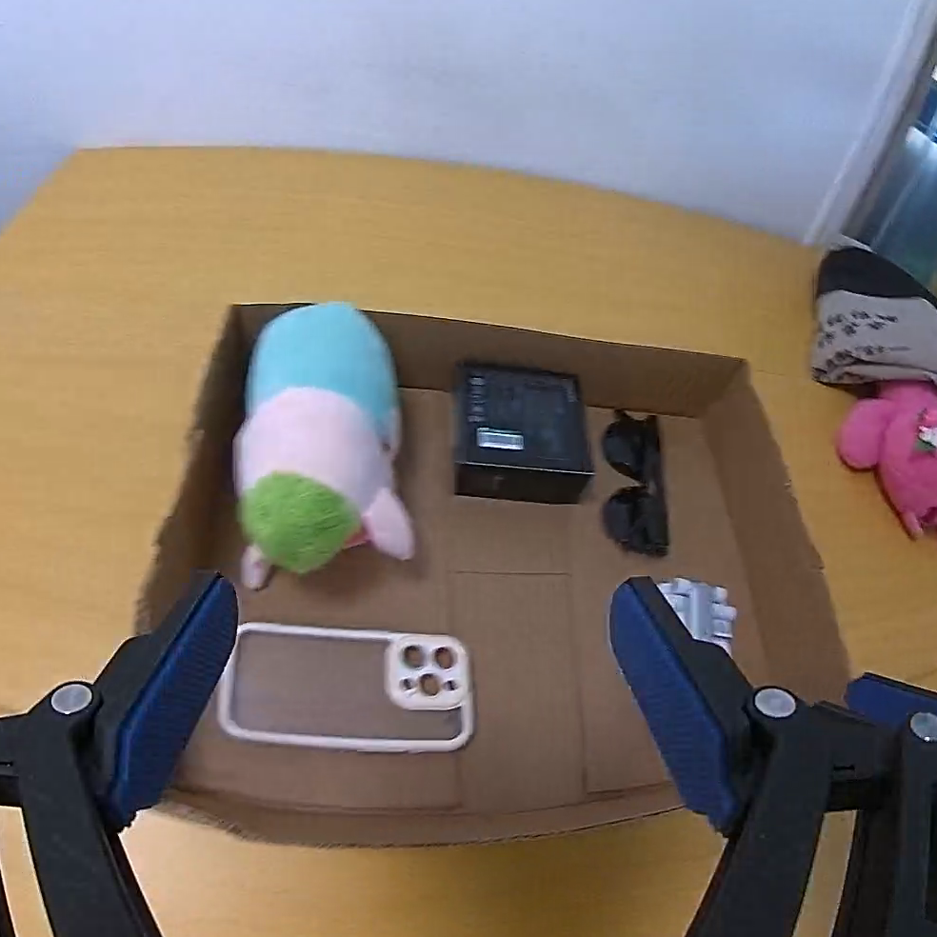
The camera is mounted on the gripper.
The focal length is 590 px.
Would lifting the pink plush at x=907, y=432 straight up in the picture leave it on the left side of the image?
no
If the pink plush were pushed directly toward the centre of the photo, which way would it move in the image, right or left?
left
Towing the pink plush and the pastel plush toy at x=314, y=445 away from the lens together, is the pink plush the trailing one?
no
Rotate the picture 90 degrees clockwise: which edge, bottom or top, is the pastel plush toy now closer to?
top
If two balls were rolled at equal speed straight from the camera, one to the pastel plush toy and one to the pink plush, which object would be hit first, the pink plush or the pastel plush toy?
the pastel plush toy
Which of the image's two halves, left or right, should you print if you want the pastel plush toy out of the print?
right
